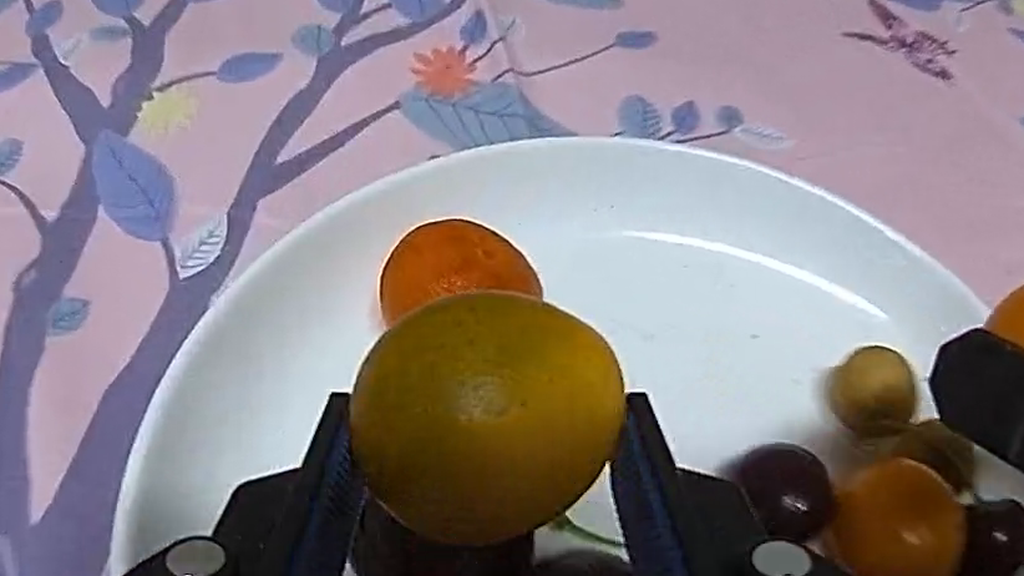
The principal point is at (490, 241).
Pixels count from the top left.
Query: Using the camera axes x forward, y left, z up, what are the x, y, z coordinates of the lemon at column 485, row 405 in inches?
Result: (3.9, 0.0, -0.9)
